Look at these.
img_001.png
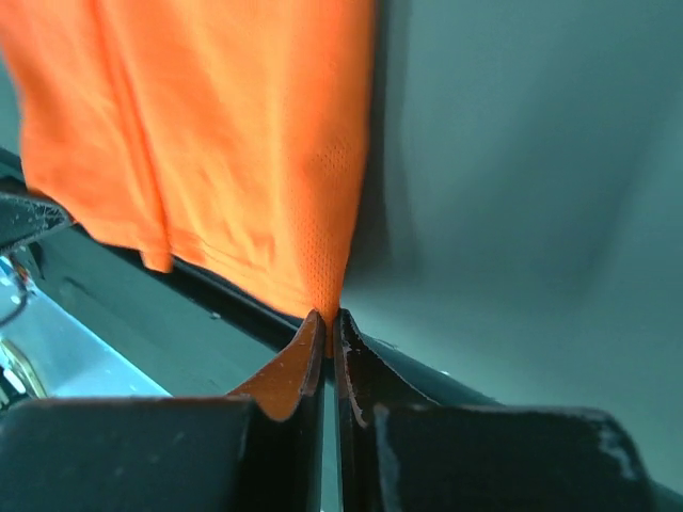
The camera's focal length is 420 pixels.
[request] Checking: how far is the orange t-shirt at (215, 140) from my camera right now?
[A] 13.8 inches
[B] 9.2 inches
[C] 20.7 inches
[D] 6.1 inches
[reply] D
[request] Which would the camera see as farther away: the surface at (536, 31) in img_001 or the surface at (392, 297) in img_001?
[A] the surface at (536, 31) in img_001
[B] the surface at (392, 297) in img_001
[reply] B
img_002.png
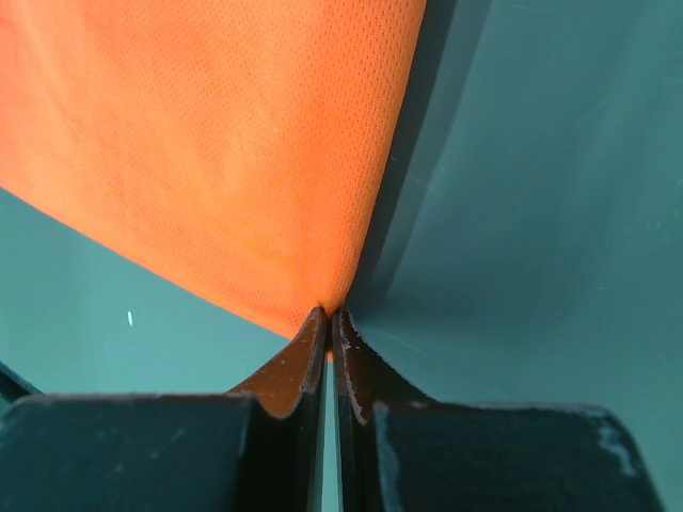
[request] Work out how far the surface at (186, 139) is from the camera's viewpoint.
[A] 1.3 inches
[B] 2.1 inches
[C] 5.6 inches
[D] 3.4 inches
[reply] C
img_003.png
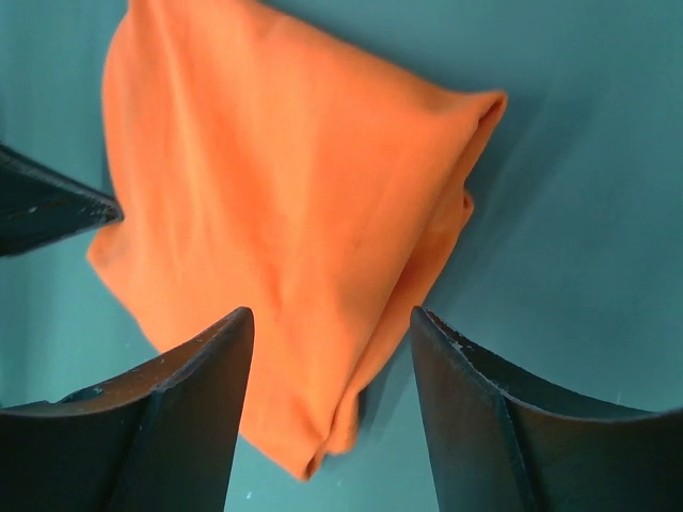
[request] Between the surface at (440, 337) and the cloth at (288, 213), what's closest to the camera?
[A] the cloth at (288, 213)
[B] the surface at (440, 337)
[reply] B
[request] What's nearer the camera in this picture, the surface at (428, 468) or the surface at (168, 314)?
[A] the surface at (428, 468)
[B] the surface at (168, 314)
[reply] A
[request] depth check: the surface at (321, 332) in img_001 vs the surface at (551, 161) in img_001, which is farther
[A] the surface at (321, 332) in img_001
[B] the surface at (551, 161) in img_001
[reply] A
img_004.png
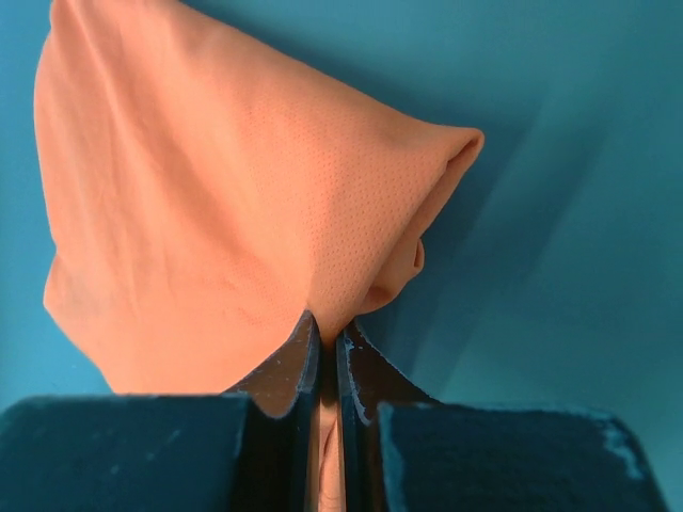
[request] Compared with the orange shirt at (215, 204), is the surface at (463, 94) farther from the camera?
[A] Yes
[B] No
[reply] B
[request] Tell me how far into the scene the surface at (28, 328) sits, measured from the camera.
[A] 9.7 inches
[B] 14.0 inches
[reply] B
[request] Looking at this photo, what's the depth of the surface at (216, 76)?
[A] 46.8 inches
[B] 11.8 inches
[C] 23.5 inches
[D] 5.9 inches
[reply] D
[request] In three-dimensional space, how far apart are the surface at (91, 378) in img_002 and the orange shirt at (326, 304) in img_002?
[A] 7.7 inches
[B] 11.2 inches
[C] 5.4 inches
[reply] A
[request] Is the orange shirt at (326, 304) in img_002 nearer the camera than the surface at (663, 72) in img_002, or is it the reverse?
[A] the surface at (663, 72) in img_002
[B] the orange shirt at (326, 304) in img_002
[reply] A
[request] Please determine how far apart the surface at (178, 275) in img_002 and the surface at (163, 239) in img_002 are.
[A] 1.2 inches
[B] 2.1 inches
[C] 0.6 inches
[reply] C
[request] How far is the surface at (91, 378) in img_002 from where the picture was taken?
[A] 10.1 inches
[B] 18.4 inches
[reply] A
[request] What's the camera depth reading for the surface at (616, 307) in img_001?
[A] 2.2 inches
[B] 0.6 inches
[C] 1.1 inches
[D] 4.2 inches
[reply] D
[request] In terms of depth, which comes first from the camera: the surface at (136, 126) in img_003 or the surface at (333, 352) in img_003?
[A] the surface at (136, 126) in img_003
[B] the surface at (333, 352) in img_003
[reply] B
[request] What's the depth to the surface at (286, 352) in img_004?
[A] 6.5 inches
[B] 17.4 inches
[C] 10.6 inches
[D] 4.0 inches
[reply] D
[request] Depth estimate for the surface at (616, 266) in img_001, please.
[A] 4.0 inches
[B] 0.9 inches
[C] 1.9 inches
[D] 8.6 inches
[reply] A
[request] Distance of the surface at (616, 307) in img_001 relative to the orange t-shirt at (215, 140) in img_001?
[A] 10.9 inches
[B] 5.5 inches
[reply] B
